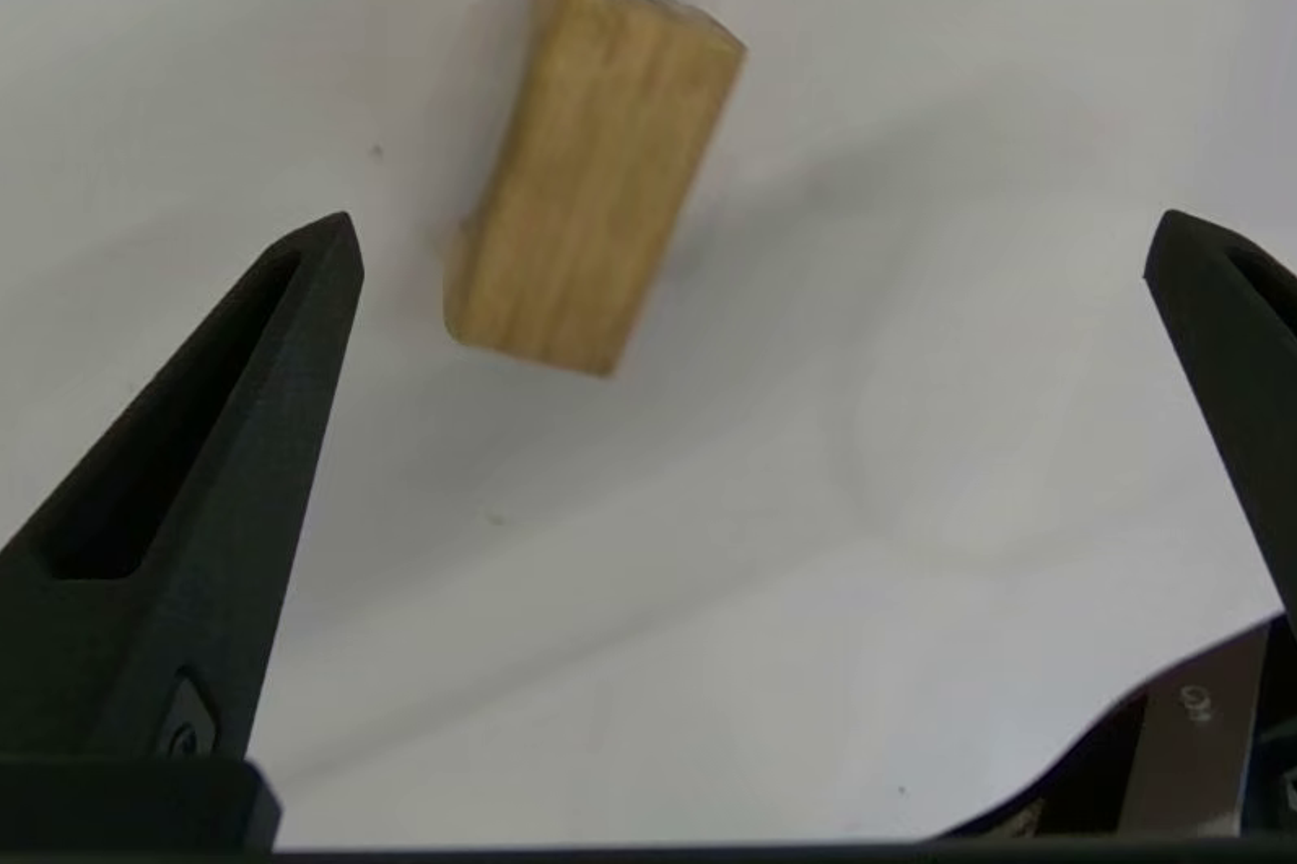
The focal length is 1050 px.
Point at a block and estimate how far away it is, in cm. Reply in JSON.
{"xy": [594, 165], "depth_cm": 15.9}
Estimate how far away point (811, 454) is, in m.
0.233
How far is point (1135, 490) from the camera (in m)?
0.261
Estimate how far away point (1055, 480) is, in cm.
25.3
